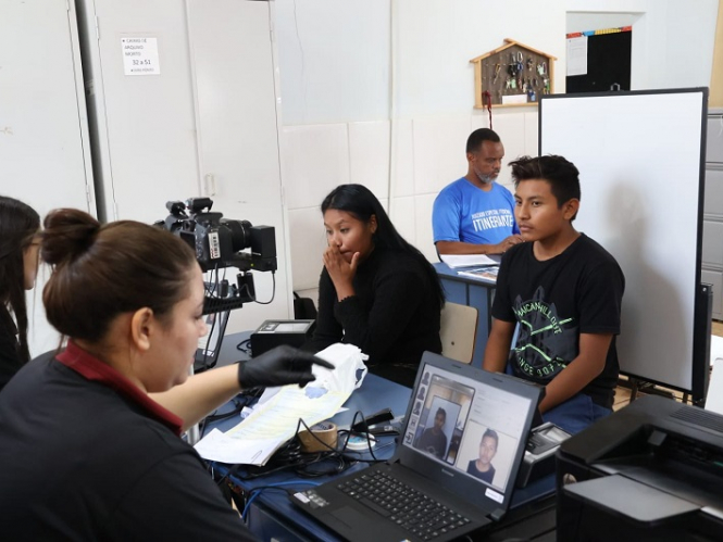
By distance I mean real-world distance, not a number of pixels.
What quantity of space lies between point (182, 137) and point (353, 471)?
2.34 metres

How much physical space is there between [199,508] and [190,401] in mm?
589

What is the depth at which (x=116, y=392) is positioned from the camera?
1.14 m

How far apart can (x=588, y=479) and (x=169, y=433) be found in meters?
0.64

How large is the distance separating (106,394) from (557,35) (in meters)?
4.81

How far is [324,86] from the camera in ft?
14.4

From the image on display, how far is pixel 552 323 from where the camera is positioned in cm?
231

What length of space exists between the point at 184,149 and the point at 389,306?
1630 mm

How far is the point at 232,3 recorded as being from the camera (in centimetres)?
362

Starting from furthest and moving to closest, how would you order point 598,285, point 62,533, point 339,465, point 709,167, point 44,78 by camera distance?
point 709,167 → point 44,78 → point 598,285 → point 339,465 → point 62,533

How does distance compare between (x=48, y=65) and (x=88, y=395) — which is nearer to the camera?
(x=88, y=395)

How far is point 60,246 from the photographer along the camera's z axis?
1167mm

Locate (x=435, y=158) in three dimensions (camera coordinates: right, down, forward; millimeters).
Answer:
(465, -711, 4852)

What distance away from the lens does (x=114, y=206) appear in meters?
3.47

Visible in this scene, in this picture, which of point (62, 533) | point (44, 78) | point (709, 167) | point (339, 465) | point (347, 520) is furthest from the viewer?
point (709, 167)

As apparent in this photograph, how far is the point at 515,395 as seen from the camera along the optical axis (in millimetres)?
1432

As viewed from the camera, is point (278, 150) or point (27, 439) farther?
point (278, 150)

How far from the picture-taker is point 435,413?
1.58 m

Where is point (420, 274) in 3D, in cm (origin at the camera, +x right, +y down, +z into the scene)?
(19, 1, 249)

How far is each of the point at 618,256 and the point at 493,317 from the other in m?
0.50

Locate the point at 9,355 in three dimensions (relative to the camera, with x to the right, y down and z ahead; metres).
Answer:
(-0.90, 0.22, 1.99)

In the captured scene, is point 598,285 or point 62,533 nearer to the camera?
point 62,533

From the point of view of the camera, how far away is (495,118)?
5.04m
